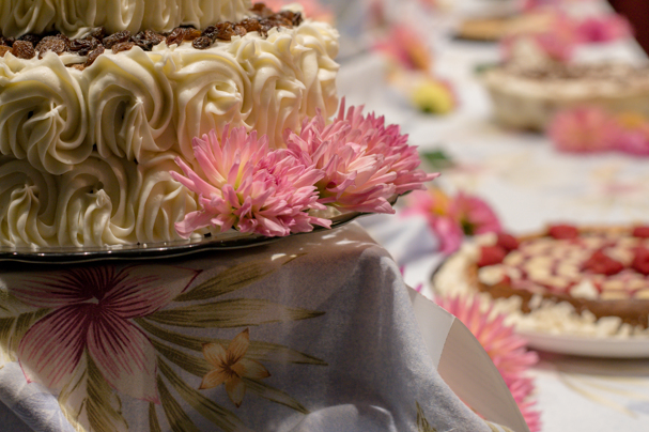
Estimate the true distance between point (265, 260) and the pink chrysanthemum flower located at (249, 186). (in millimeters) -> 63 millimeters
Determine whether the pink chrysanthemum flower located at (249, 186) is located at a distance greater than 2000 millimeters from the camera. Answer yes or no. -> No
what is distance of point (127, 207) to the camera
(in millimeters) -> 705 millimeters
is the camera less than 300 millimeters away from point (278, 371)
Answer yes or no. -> No
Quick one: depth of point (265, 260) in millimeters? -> 726 millimeters
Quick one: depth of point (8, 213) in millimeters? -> 700 millimeters
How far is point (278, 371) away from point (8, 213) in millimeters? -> 174 millimeters
